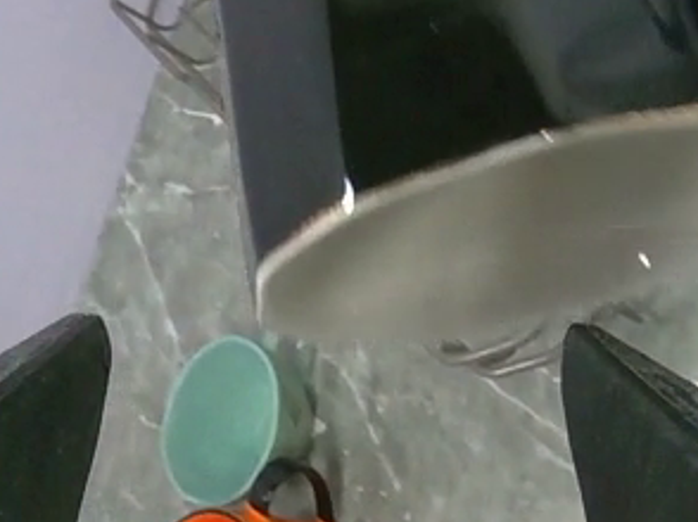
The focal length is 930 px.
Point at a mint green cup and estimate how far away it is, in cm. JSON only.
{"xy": [226, 421], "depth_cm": 56.1}
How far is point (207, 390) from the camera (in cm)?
55.4
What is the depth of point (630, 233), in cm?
13.5
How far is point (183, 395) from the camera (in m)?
0.549
